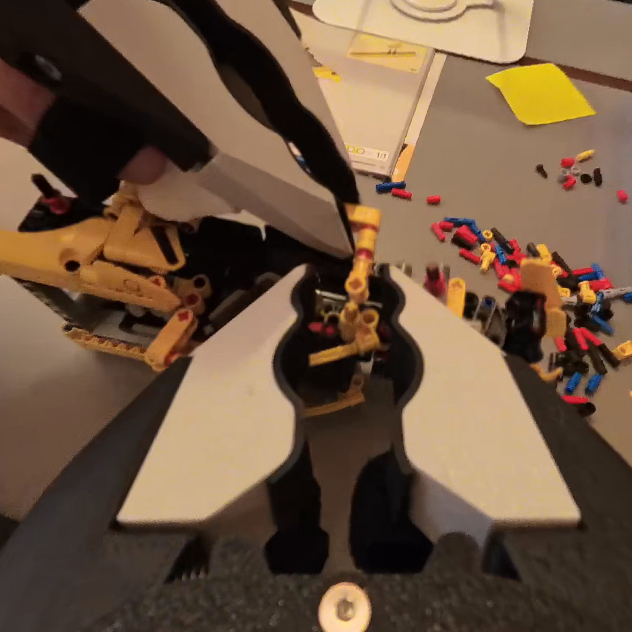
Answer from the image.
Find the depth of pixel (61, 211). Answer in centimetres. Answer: 17.4 centimetres
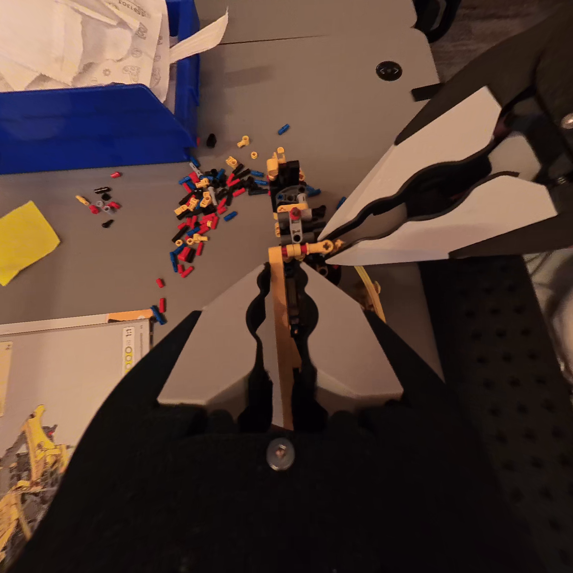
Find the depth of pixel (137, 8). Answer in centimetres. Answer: 25.9 centimetres
